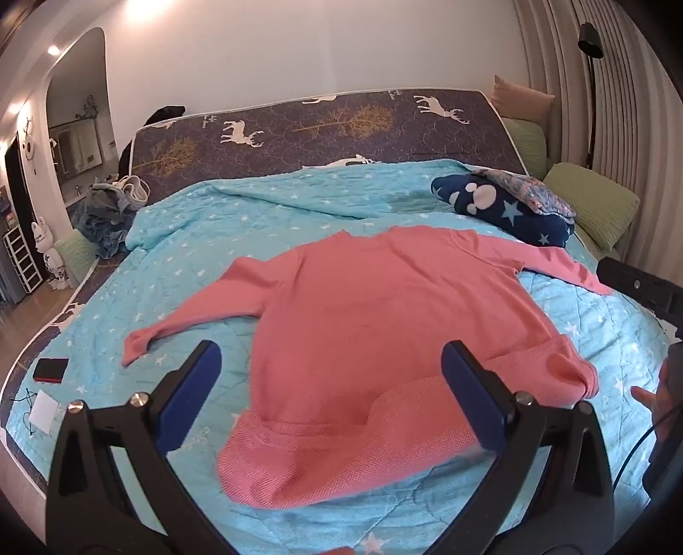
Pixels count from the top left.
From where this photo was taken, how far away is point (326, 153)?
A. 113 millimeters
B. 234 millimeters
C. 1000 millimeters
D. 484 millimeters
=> C.
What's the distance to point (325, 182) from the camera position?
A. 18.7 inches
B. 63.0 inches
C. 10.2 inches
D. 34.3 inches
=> D.
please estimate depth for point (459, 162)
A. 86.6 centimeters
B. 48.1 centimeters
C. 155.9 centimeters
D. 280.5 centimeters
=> A.
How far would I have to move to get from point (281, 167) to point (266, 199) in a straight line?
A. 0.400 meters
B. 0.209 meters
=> B.
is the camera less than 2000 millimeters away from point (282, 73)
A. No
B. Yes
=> B.
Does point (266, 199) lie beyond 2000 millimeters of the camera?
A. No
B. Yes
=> A.
